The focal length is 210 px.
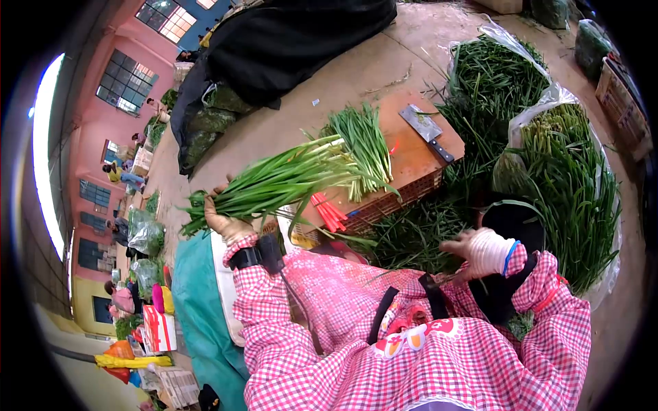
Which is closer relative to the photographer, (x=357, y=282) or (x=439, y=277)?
(x=439, y=277)

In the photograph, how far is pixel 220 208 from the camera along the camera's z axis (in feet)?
1.176

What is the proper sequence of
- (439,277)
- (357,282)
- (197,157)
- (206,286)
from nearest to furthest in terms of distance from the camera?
(439,277) → (357,282) → (206,286) → (197,157)

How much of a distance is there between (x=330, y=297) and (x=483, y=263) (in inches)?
13.64

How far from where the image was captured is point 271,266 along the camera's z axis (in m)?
0.352

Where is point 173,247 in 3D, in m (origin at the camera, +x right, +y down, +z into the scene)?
(-1.693, 0.412, 1.643)

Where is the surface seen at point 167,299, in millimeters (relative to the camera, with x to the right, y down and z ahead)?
(-1793, 962, 1500)

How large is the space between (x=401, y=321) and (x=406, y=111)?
663mm

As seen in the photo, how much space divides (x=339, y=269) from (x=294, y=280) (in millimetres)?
130

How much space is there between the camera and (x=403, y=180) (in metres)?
0.615

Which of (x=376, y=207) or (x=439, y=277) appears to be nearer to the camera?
(x=439, y=277)

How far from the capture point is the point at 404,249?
2.431ft

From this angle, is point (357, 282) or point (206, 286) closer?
point (357, 282)

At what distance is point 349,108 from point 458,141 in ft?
1.379

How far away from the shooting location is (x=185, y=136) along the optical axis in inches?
56.20

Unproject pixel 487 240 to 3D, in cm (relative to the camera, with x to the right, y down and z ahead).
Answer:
(26.6, 5.8, 30.8)

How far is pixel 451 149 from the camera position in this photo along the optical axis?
55.5 centimetres

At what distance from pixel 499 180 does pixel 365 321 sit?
1.872ft

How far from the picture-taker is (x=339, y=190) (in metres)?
0.701

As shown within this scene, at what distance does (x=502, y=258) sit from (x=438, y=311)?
194 mm

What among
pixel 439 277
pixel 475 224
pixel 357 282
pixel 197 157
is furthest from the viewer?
pixel 197 157

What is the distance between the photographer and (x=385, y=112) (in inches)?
28.05

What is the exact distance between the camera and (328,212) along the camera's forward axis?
66.9 cm
